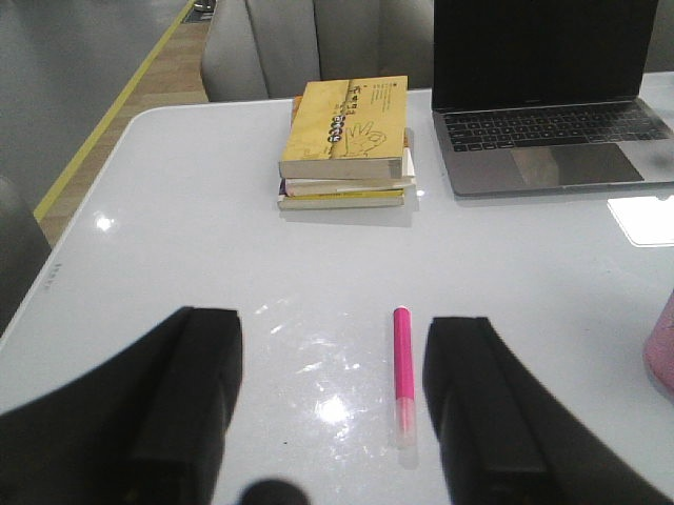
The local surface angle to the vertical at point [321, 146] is 87 deg.
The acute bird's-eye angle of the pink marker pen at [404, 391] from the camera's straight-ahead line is 7 deg.
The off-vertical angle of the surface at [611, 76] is 10 deg.
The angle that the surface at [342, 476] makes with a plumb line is 90 deg.
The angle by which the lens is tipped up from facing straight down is 47 deg.
